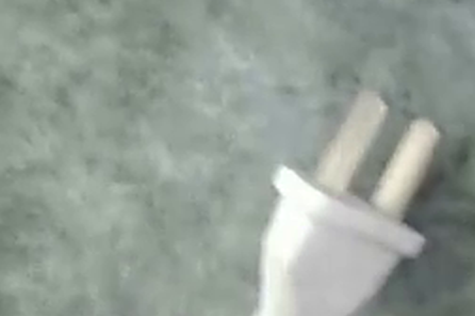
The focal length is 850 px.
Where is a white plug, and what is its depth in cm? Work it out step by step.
Location: (334, 245)
Opposite edges: (275, 212), (368, 300)
Size in the image = √((368 − 275)² + (300 − 212)²) = 128 px
Actual size ≈ 2.1 cm
Distance = focal length × actual size ÷ size in the image = 850 × 2.1 ÷ 128 = 13.9 cm
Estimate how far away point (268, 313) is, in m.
0.135
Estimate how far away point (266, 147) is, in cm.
14.2
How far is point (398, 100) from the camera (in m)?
0.134
